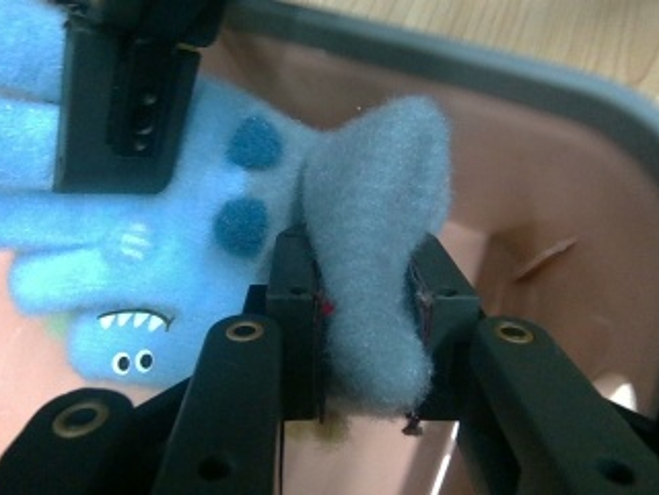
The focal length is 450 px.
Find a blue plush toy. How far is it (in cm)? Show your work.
Pixel: (143, 262)
Opposite edges: (140, 382), (216, 82)
Apparent span = sqrt((216 - 140)^2 + (382 - 82)^2) = 309 px
Physical span: about 7.9 cm
Distance = focal length * physical span / apparent span = 450 * 7.9 / 309 = 11.5 cm
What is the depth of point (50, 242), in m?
0.110
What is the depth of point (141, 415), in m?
0.062
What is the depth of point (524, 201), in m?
0.137
